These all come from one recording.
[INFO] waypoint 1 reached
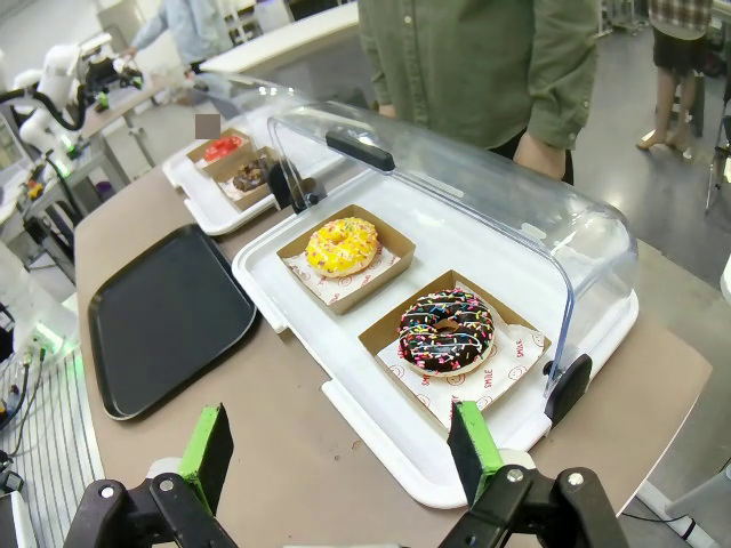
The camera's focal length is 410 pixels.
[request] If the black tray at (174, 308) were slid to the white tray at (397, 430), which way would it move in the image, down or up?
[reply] down
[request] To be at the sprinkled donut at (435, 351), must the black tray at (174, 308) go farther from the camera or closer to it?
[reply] closer
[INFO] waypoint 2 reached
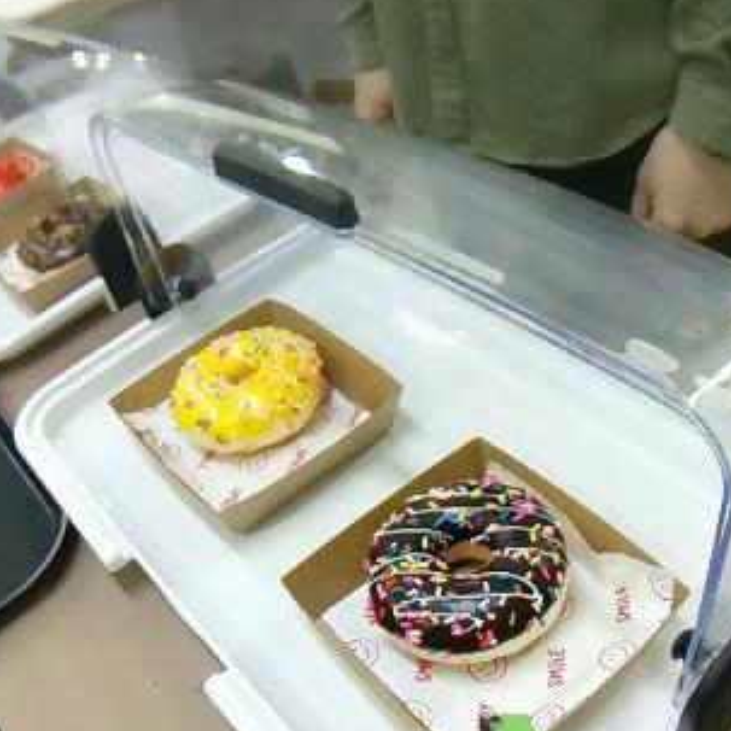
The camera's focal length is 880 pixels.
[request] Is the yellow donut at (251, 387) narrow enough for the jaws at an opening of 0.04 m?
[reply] no
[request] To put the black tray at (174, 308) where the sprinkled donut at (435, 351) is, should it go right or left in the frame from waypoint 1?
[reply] right
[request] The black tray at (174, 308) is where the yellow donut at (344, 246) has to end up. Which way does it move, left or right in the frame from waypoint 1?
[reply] left
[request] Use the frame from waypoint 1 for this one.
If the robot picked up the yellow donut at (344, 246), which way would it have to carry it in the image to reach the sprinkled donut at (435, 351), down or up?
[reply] down
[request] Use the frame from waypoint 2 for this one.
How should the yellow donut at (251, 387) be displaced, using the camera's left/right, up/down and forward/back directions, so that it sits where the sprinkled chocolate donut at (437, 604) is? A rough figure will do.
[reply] right 0.09 m; down 0.11 m; back 0.13 m
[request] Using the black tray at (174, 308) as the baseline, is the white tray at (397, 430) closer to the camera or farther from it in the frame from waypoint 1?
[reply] closer
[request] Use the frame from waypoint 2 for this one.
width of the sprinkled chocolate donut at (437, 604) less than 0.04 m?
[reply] no
